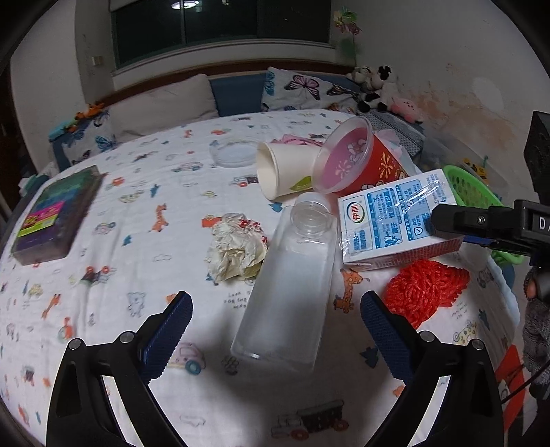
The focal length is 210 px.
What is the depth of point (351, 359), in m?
0.139
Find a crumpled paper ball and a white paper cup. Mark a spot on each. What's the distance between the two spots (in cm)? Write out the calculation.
Crumpled paper ball: pixel (237, 250), depth ~ 15.8 cm
White paper cup: pixel (285, 172), depth ~ 22.5 cm
Gap in the image plane ~ 9.0 cm
Depth gap = 22.5 - 15.8 = 6.7 cm
Total distance = sqrt(gap in the image plane**2 + depth gap**2) = sqrt(9.0**2 + 6.7**2) = 11.2 cm
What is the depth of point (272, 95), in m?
0.995
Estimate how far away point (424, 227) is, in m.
0.132
